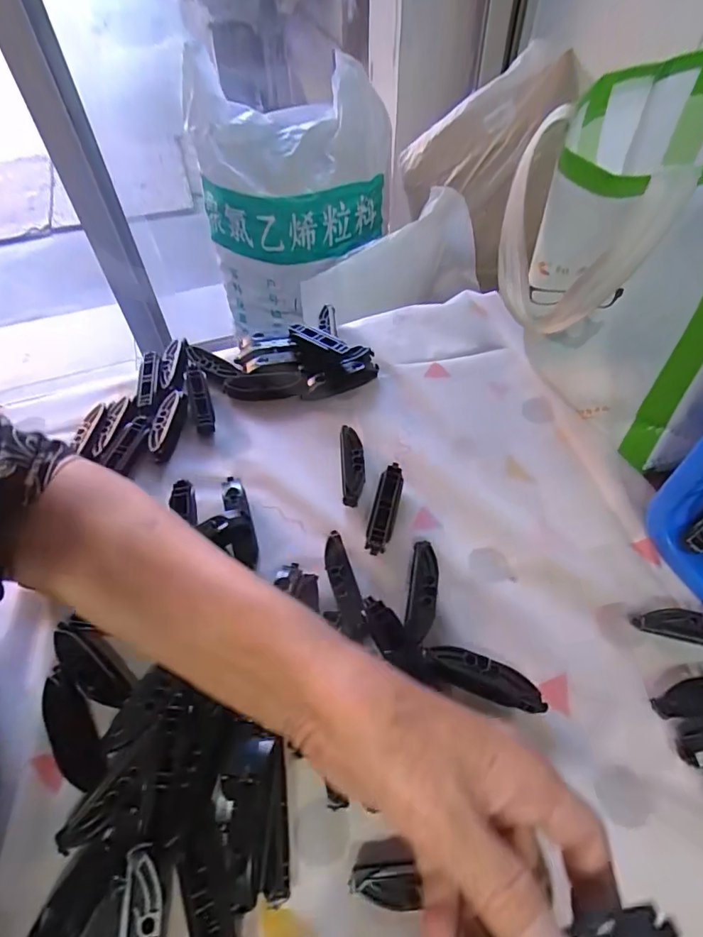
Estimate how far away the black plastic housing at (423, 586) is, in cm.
35.7
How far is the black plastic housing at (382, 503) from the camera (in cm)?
39.6
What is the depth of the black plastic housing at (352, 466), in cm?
43.0
